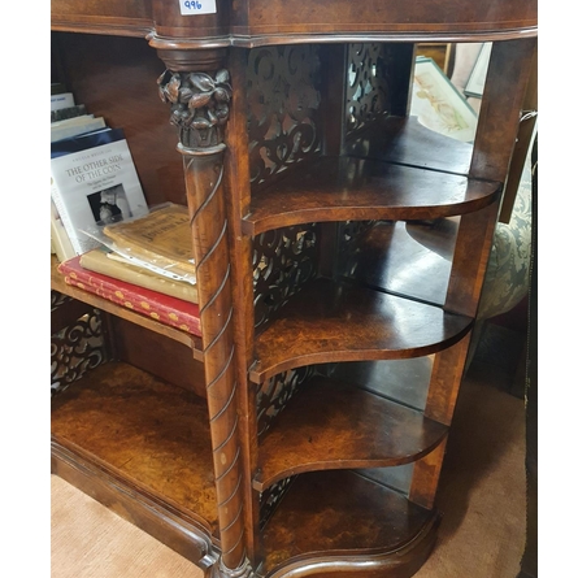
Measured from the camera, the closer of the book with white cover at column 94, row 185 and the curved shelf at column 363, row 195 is the curved shelf.
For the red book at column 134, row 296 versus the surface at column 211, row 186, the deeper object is the red book at column 134, row 296.
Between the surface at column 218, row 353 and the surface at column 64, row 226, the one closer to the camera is the surface at column 218, row 353.
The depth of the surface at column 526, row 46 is 1.28 m.
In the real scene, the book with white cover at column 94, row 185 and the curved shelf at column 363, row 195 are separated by 0.59 m, point to point.
